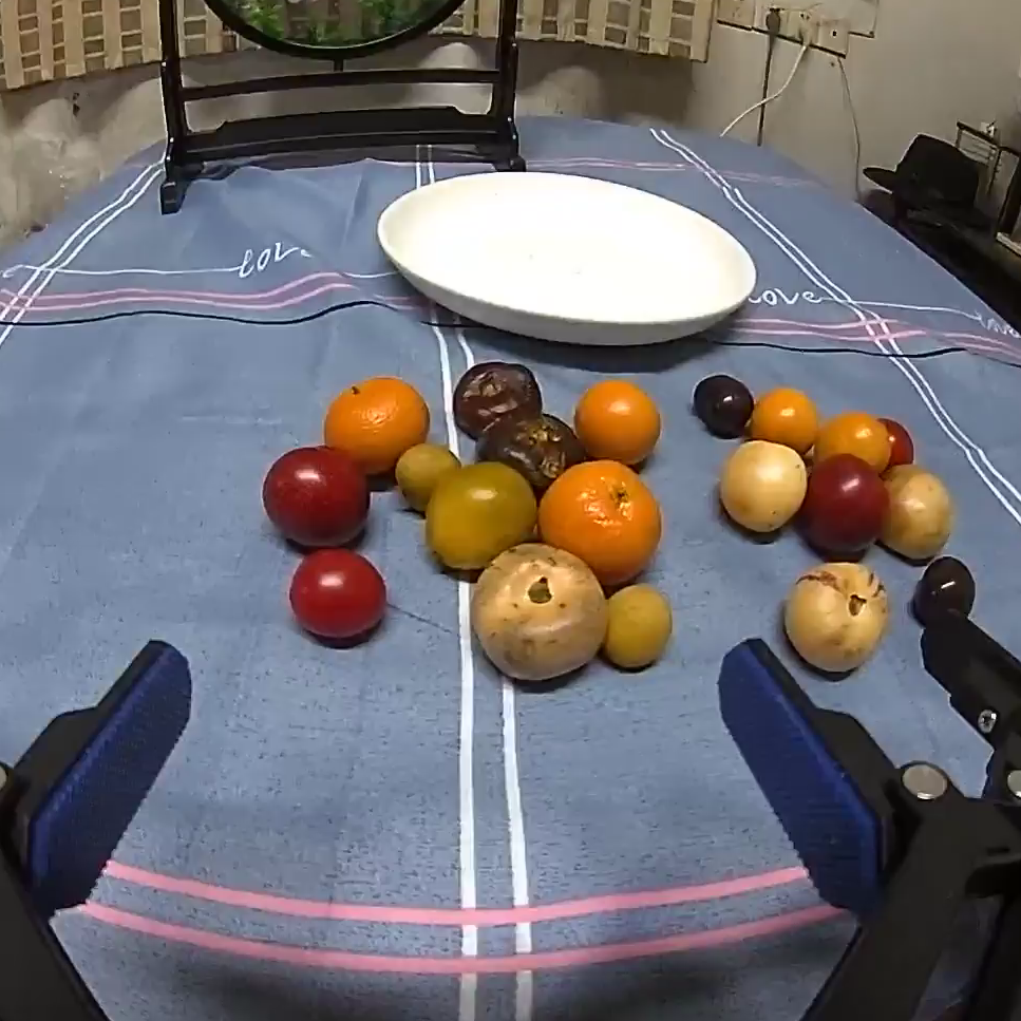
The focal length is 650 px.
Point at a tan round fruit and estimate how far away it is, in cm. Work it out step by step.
Pixel: (537, 606)
Edge pixels: (517, 546), (560, 675)
Size in the image = √((560 − 517)² + (675 − 546)²) = 136 px
True size ≈ 4.5 cm
Depth = focal length × true size ÷ size in the image = 650 × 4.5 ÷ 136 = 21.5 cm
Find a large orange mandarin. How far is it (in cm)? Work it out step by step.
Pixel: (602, 515)
Edge pixels: (555, 482), (652, 552)
Size in the image = √((652 − 555)² + (552 − 482)²) = 120 px
True size ≈ 4.3 cm
Depth = focal length × true size ÷ size in the image = 650 × 4.3 ÷ 120 = 23.3 cm
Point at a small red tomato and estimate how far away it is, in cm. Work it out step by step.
Pixel: (338, 597)
Edge pixels: (289, 595), (385, 595)
Size in the image = 385 − 289 = 96 px
True size ≈ 3.2 cm
Depth = focal length × true size ÷ size in the image = 650 × 3.2 ÷ 96 = 21.7 cm
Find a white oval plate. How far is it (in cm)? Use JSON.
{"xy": [555, 258], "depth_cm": 44.6}
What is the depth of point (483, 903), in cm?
14.0
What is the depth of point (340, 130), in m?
0.600
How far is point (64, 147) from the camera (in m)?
1.127
